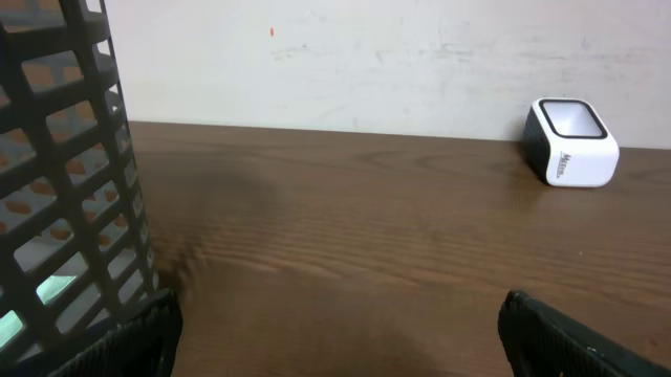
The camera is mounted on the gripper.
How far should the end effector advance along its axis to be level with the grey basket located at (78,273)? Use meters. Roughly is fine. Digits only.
0.07
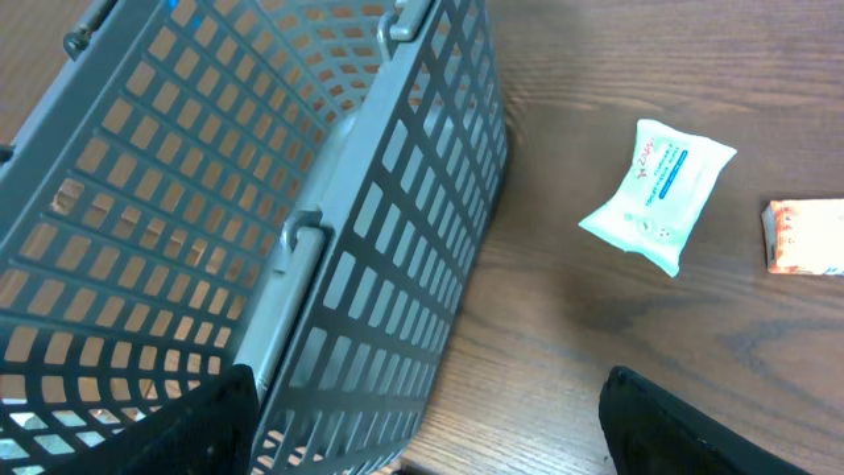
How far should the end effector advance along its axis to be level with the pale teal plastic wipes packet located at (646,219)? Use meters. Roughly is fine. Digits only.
0.26
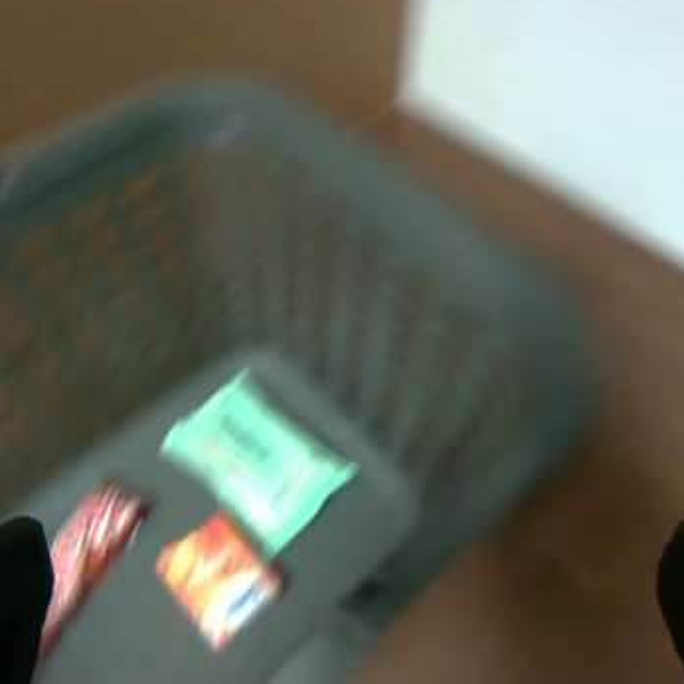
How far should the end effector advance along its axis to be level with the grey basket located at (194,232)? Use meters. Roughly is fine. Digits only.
0.35
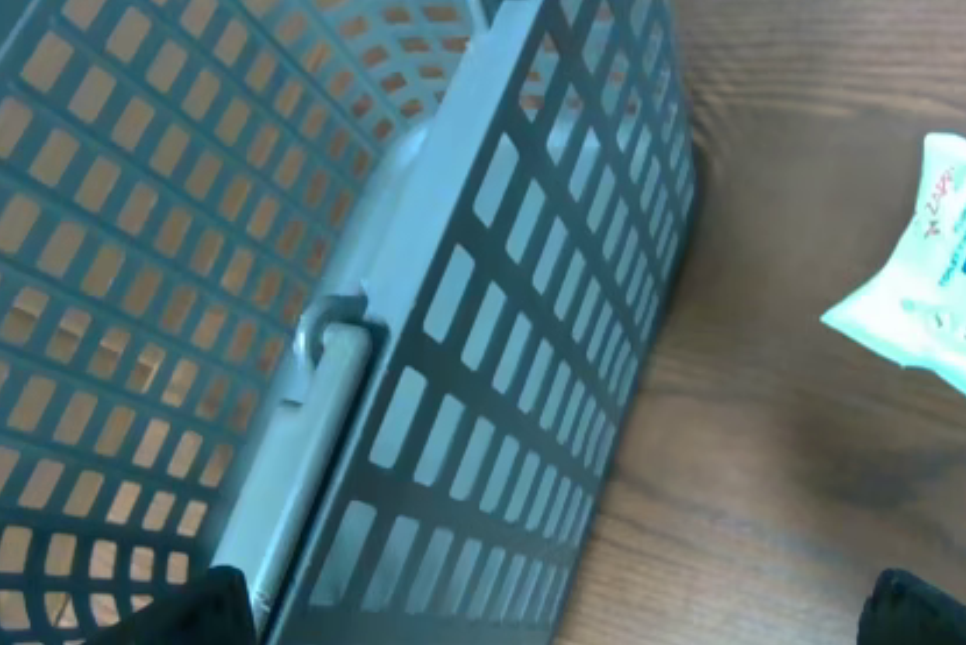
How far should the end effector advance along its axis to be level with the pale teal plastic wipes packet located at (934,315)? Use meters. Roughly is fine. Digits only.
0.26
